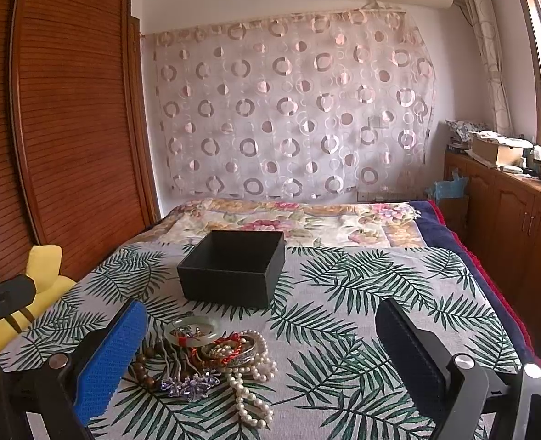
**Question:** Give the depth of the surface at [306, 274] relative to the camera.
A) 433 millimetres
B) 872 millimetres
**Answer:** A

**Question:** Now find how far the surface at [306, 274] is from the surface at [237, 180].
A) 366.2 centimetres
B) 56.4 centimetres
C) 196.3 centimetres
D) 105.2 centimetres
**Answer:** C

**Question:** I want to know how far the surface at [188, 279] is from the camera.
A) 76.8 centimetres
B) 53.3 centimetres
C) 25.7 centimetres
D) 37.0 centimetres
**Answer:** D

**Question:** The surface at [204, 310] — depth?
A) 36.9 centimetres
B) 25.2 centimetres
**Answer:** A

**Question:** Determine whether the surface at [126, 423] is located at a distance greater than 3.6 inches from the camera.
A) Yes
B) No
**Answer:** A

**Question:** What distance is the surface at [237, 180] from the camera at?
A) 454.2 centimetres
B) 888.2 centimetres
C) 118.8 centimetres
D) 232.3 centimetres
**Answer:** D

